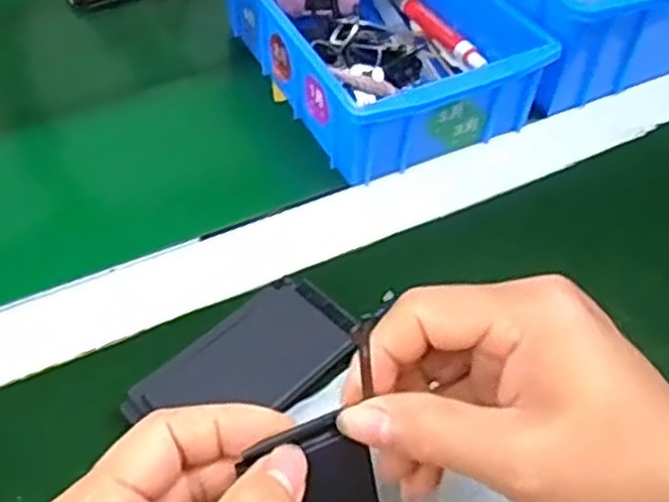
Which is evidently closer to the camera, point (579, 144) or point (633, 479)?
point (633, 479)

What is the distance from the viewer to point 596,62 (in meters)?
0.461

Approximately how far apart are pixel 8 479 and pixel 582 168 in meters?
0.367

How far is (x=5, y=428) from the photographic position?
0.340 m

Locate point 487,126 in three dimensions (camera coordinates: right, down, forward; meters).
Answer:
(0.088, -0.072, 0.454)

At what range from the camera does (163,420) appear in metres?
0.242

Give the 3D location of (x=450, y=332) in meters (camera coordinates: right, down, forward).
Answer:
(0.036, 0.025, 0.248)

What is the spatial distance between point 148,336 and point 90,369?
0.096ft

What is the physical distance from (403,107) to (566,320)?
18.4 cm

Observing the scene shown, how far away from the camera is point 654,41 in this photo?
47.1 cm

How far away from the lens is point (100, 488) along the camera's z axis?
22.3 centimetres

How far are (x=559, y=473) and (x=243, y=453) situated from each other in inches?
3.68

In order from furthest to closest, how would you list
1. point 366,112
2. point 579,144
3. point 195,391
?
1. point 579,144
2. point 366,112
3. point 195,391

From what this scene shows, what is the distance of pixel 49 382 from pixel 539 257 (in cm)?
32.9

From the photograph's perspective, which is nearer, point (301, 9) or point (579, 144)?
point (301, 9)

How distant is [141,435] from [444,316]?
0.322 feet

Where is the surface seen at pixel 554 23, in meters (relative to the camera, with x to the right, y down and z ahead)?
(0.124, -0.128, 0.439)

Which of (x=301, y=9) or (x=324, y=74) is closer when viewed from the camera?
(x=324, y=74)

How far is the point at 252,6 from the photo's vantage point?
1.574ft

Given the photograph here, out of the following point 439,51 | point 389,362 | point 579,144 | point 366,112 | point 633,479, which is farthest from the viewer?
point 579,144

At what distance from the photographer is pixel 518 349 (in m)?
0.239

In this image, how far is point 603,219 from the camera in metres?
0.496

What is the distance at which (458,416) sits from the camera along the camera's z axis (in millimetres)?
246
